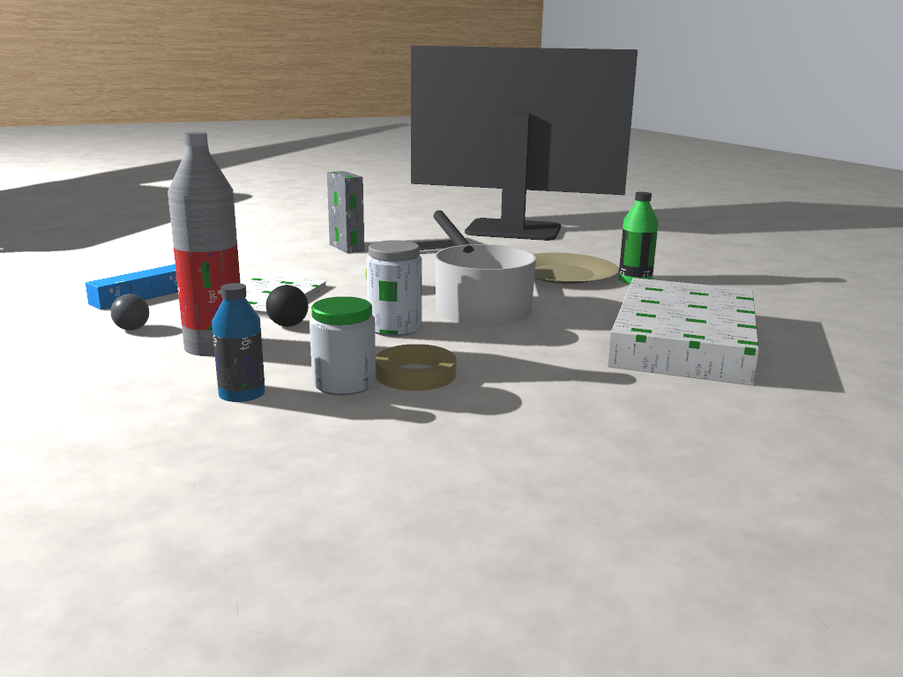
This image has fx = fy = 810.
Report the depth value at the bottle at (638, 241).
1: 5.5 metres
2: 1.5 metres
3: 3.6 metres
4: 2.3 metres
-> 2: 1.5 metres
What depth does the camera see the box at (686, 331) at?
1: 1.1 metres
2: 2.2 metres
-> 1: 1.1 metres
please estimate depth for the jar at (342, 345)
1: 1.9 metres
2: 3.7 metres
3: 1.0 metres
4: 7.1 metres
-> 3: 1.0 metres
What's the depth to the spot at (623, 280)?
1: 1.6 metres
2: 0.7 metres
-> 1: 1.6 metres
